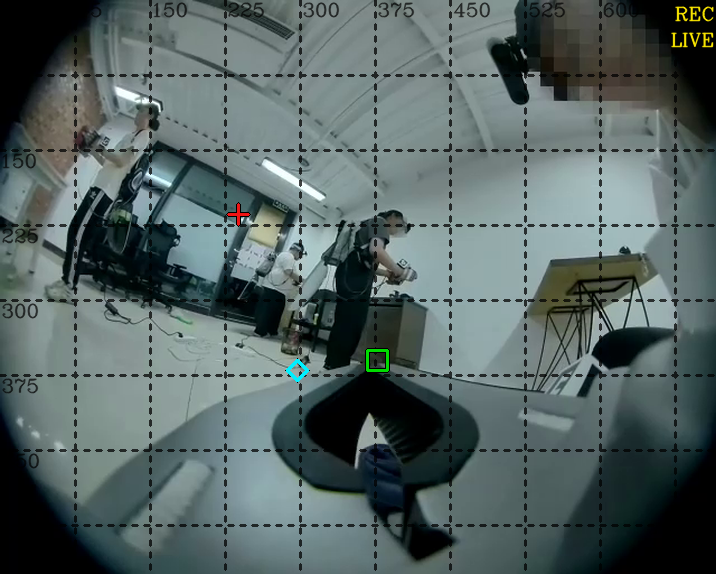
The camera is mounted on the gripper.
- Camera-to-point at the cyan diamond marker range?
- 1.18 metres
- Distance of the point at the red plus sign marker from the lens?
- 2.66 metres
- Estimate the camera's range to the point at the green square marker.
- 1.34 metres
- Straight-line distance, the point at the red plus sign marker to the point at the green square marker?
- 3.44 metres
